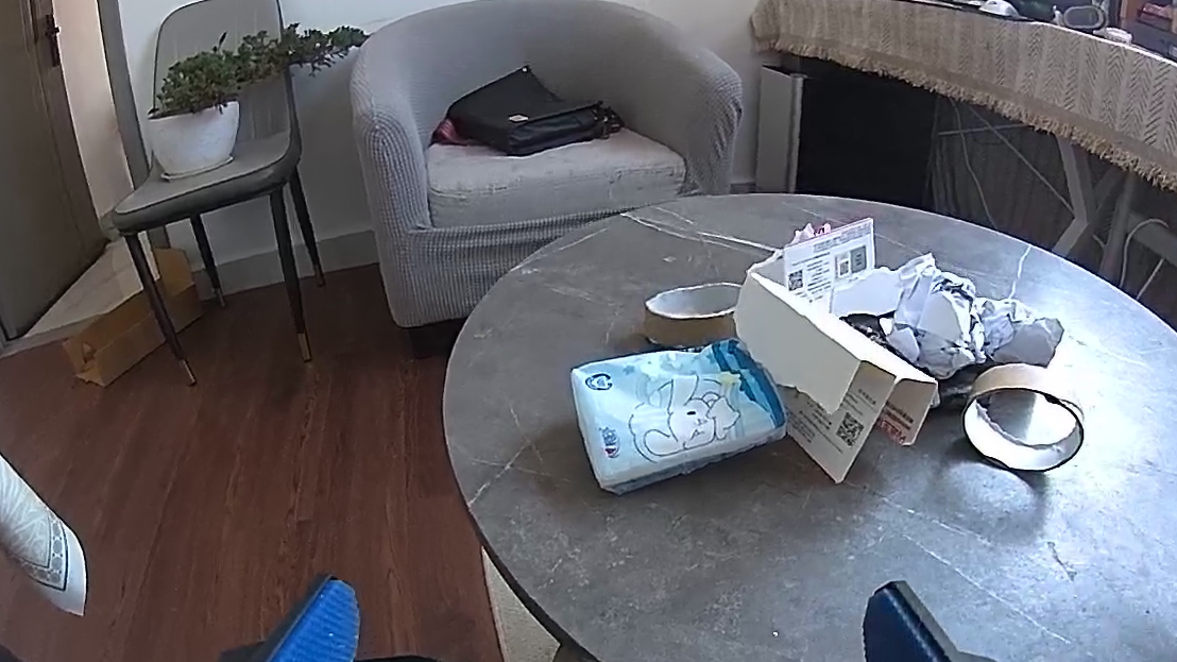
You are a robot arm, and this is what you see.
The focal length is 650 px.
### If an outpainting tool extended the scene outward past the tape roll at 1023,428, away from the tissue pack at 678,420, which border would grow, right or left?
right

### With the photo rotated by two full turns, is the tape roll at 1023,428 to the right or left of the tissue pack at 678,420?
right

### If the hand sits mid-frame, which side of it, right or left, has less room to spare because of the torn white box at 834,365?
right

